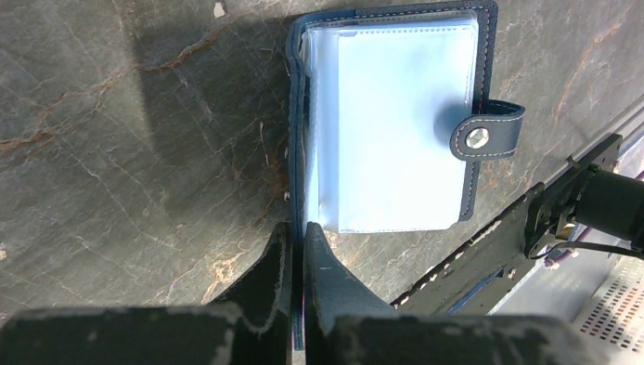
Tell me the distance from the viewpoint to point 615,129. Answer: It's about 49.3 centimeters away.
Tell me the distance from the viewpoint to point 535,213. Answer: It's about 39.4 centimeters away.
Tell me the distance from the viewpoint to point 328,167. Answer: It's about 17.0 centimeters away.
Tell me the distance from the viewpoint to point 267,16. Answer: It's about 15.1 centimeters away.
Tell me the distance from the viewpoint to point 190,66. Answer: It's about 13.8 centimeters away.
